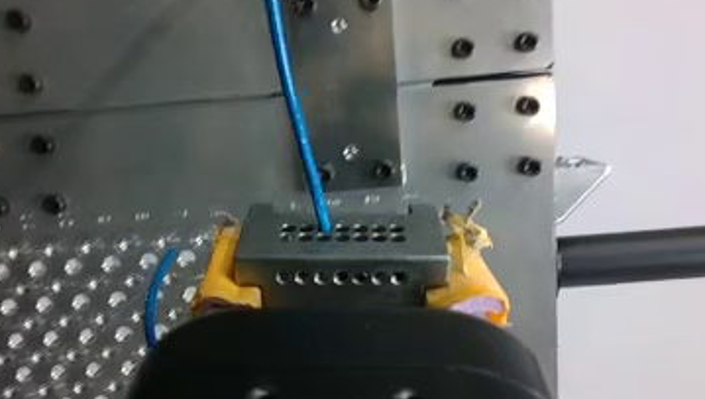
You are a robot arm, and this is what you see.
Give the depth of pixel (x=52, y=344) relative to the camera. ~32.2 cm
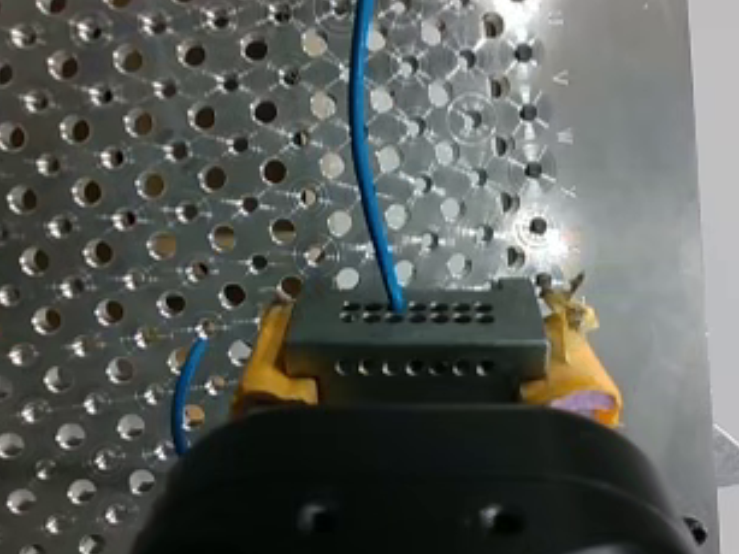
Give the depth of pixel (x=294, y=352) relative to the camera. ~11.9 cm
